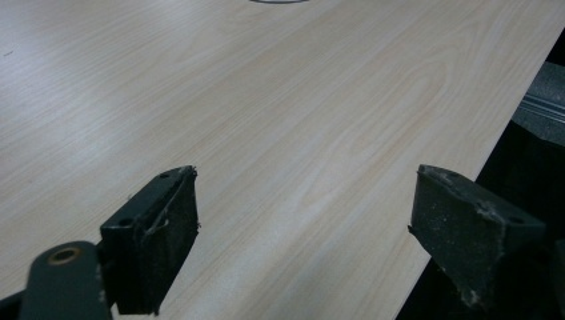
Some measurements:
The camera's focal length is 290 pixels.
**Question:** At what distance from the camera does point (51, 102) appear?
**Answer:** Approx. 22.7 cm

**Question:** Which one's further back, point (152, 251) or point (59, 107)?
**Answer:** Point (59, 107)

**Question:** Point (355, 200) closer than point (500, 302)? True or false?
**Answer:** False

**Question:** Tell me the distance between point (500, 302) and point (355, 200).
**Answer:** Approx. 9.5 cm

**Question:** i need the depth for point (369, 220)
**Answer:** Approx. 15.1 cm

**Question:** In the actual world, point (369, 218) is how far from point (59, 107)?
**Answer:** Approx. 24.1 cm

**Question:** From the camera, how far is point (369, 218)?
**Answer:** Approx. 15.2 cm

